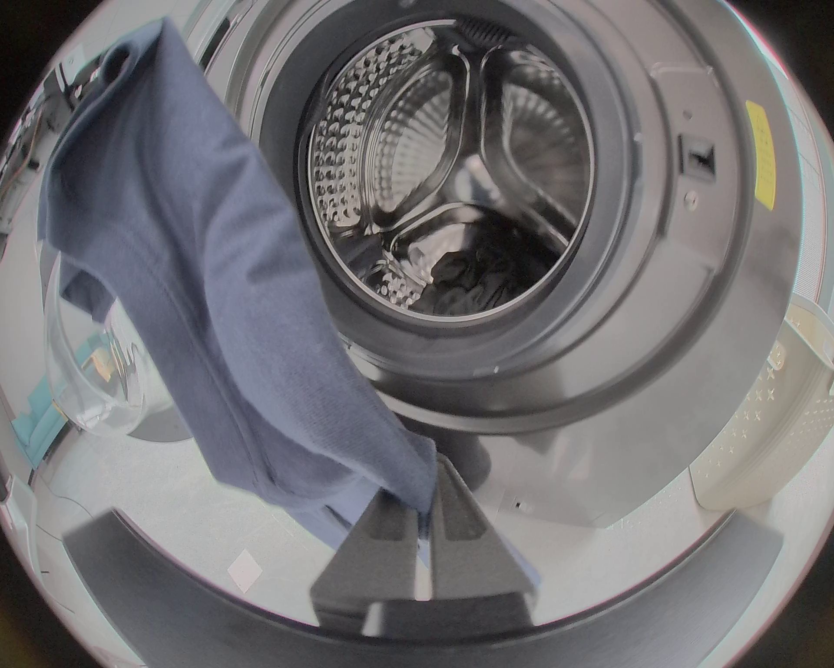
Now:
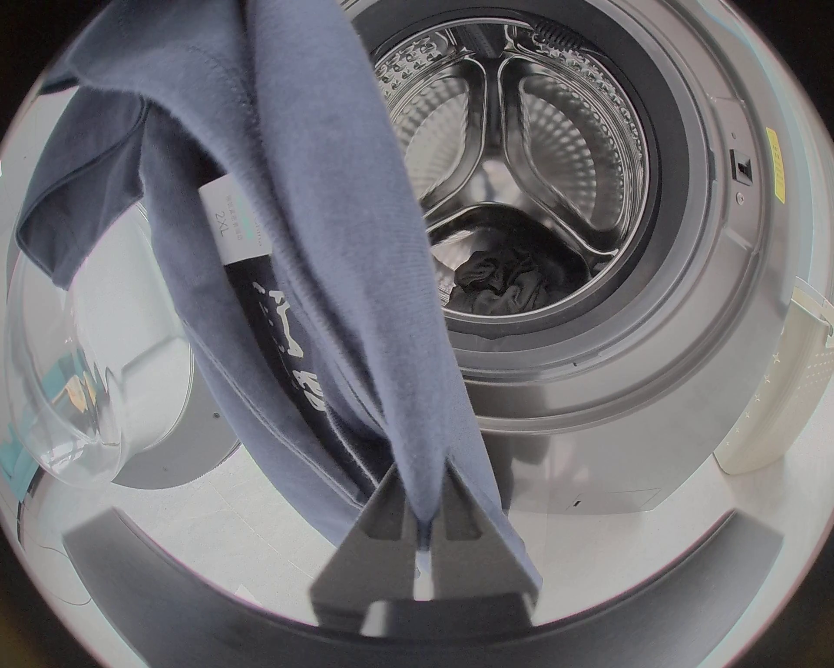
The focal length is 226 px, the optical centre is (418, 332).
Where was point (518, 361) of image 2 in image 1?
[430, 363]
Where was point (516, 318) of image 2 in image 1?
[454, 321]
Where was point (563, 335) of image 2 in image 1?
[472, 344]
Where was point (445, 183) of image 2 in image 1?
[427, 181]
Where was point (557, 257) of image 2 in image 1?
[539, 255]
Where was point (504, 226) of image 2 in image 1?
[483, 223]
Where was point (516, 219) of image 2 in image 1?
[495, 217]
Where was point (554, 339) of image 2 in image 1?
[464, 347]
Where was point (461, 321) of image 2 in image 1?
[407, 320]
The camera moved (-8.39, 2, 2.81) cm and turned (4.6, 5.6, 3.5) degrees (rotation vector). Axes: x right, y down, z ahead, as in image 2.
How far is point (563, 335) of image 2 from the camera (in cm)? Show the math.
Match in image 1: (472, 344)
Lens distortion: too large to triangulate
Depth by eye ≈ 15.5 cm
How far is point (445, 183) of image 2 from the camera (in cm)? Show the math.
Match in image 1: (427, 181)
Lens distortion: too large to triangulate
Depth by eye ≈ 35.8 cm
